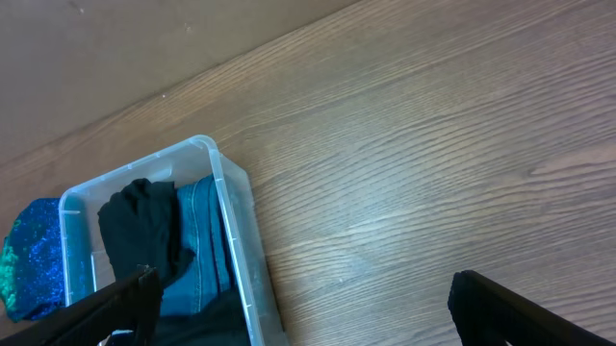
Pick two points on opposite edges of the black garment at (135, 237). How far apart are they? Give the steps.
Physical span ~ 12.1 cm
Endpoints: (105, 246), (179, 225)
Span in pixels = sqrt((179 - 105)**2 + (246 - 225)**2) = 77 px
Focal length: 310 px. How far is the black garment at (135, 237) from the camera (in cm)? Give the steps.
Depth = focal length * physical span / span in pixels = 310 * 12.1 / 77 = 48.7 cm
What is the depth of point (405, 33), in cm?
52.2
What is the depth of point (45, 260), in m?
0.56
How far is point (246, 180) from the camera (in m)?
0.54
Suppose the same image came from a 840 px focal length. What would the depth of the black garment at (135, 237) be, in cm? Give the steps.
Depth = focal length * physical span / span in pixels = 840 * 12.1 / 77 = 132.0 cm
